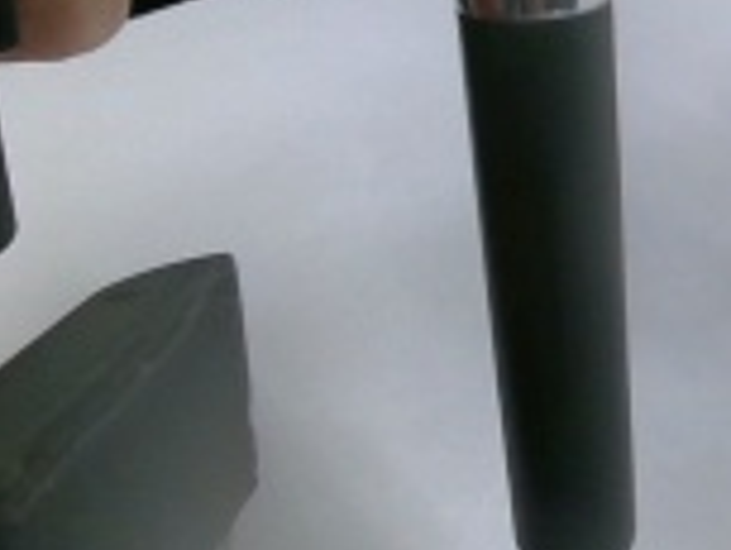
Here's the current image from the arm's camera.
camera depth of the handle @ [551, 284] (cm) ... 11.2
line length the handle @ [551, 284] to pixel [59, 212] (cm) ... 28.3
pixel [40, 241] ↔ pixel [332, 289] distance (cm) ... 11.1
